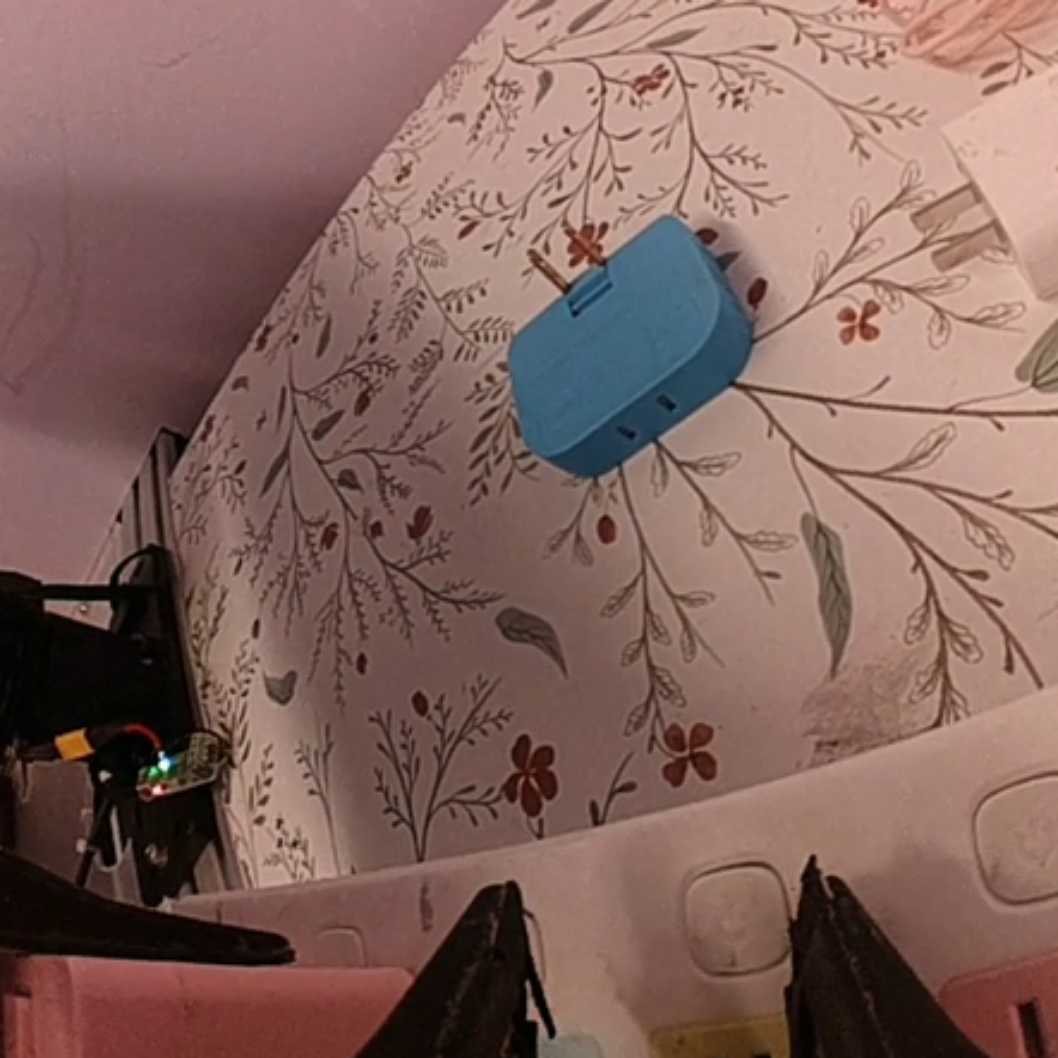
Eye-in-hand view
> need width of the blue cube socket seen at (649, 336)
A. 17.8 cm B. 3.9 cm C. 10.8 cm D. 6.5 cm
D
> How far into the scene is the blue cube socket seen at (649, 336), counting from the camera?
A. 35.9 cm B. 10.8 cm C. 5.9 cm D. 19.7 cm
D
